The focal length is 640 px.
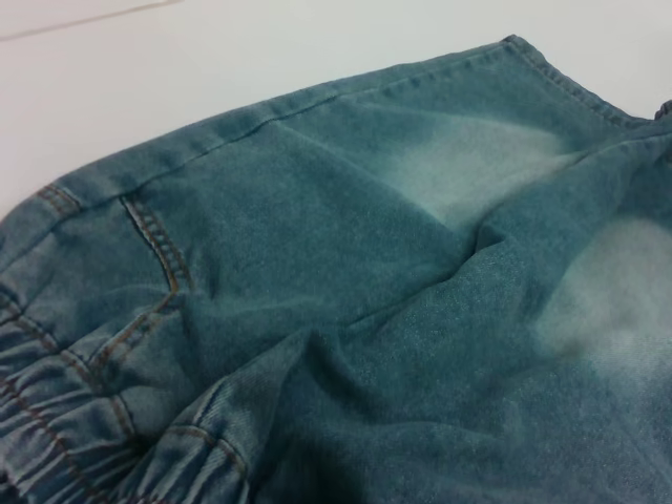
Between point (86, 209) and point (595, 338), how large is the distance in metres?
0.254

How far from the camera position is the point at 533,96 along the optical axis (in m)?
0.495

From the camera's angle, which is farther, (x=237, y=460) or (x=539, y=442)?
(x=539, y=442)

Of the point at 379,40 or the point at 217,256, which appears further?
the point at 379,40

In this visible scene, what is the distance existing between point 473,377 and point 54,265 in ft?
0.605

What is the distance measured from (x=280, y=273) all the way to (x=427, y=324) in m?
0.072

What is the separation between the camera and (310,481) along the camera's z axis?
23.4cm

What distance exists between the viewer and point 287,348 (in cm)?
25.3

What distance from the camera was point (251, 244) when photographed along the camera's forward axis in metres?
0.309

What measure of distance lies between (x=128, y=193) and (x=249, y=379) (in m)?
0.121

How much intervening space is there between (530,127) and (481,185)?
0.096 meters

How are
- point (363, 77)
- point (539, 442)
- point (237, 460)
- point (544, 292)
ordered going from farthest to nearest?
point (363, 77) > point (544, 292) > point (539, 442) > point (237, 460)

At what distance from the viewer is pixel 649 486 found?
282 millimetres

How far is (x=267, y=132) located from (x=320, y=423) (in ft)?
0.607

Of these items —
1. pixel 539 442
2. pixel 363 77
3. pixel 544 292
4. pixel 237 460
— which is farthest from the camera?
pixel 363 77

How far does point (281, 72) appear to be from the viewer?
421 mm

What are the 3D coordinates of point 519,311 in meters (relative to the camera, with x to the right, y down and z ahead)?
(0.093, 0.028, 0.316)

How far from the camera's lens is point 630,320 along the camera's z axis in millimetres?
345

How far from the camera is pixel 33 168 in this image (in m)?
0.310

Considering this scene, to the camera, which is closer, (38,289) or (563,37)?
(38,289)

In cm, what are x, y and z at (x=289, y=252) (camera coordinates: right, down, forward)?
(-2.0, -0.1, 31.2)

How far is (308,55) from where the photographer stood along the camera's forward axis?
0.443 metres

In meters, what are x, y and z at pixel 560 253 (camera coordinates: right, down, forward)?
(0.125, -0.001, 0.348)
